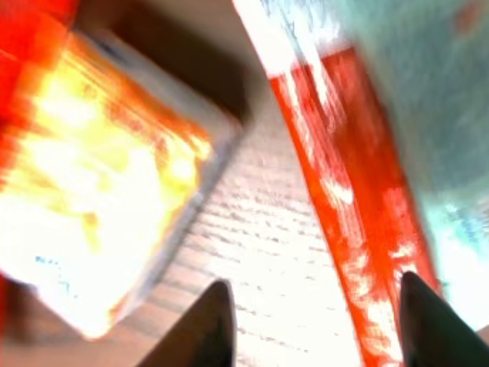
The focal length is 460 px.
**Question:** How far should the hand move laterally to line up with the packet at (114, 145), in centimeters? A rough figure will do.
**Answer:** Left by 5 centimeters.

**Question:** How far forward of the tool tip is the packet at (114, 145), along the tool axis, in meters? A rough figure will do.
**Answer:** About 0.03 meters.

